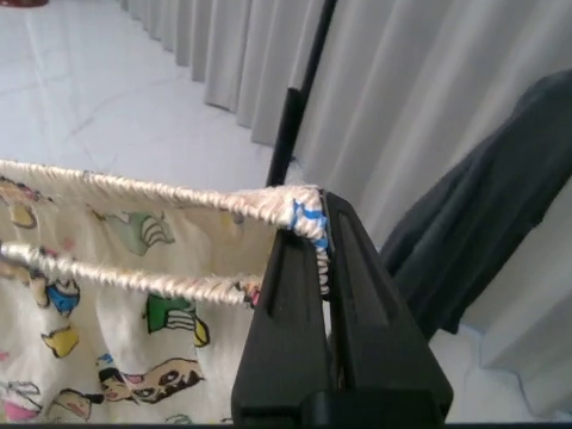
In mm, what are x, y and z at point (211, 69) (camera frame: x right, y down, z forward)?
(-387, -751, 1996)

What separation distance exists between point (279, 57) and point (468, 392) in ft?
4.65

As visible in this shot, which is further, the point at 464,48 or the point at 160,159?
the point at 160,159

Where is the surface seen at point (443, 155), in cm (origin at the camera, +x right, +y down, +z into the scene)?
(50.2, -18.8, 123.2)

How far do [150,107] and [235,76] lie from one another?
457 mm

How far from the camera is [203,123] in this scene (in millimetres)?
1957

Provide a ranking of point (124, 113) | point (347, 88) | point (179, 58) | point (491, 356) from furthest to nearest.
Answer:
point (179, 58)
point (124, 113)
point (347, 88)
point (491, 356)

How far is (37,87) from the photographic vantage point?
1.86m

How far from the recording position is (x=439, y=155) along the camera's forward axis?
1241mm

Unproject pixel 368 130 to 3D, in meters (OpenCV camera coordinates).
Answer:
(0.298, -0.304, 1.399)

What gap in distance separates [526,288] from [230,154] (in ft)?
4.24

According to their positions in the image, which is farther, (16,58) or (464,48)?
(16,58)

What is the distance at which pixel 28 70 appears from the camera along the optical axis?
6.416 feet

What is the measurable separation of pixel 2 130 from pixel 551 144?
190.1cm

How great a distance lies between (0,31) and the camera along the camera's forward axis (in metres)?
2.18

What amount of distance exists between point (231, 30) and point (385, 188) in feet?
3.61

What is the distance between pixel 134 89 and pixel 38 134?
57.4cm

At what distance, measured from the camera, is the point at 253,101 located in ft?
6.14

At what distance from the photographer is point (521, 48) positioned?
0.97 metres

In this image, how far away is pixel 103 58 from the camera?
2.20 m

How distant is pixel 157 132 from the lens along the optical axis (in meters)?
1.82

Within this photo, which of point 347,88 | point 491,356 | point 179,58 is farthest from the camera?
point 179,58
